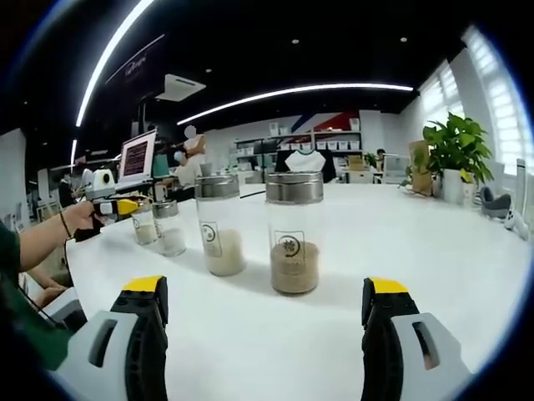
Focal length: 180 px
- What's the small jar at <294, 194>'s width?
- The small jar at <294, 194> is approximately 4.6 cm in width.
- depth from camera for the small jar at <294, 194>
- Looking through the camera, the small jar at <294, 194> is about 13.8 cm away.
